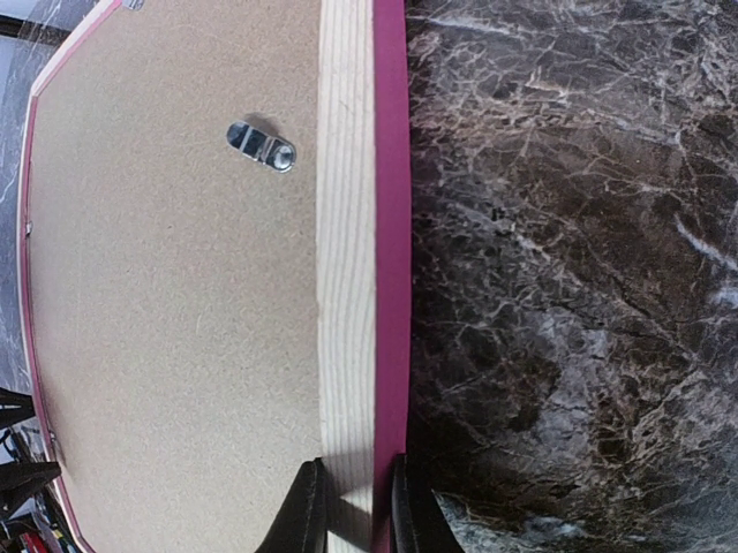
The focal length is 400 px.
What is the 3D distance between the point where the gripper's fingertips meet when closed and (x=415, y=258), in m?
0.06

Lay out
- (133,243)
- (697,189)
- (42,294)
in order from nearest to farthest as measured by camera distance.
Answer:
(697,189), (133,243), (42,294)

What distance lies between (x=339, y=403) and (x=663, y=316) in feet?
0.24

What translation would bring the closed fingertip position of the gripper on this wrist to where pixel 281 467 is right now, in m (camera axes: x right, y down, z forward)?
(-0.024, 0.006, 0.017)

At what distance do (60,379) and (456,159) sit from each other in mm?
279

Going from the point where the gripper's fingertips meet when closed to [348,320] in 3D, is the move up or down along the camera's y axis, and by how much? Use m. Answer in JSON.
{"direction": "up", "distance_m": 0.043}

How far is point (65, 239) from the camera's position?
0.619 feet

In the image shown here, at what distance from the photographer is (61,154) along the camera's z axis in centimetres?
19.0

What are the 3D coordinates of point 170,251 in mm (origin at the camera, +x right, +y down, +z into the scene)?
(-67, -9, 130)

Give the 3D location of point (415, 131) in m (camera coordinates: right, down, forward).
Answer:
(0.014, -0.036, 0.093)

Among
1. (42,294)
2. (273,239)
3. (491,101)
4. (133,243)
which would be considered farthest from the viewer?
(42,294)

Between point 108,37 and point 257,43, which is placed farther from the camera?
point 108,37

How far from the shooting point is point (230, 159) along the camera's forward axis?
11.2cm

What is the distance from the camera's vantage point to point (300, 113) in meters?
0.10

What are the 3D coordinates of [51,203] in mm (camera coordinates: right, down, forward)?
(-201, -48, 202)

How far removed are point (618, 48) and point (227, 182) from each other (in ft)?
0.37

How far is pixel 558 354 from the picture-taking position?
0.258 ft

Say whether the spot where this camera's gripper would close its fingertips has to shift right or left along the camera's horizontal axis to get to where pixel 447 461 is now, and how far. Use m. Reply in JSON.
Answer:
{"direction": "right", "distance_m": 0.023}

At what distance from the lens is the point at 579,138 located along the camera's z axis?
0.241 ft

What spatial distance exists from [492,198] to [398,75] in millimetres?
36

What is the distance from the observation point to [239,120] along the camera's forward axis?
0.361ft

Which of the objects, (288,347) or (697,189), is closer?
(697,189)

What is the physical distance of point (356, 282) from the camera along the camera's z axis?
7.9 cm

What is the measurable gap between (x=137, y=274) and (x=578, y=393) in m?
0.16

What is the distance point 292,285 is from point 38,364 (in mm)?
288

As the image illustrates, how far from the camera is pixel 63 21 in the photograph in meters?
0.25

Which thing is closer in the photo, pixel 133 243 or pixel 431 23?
pixel 431 23
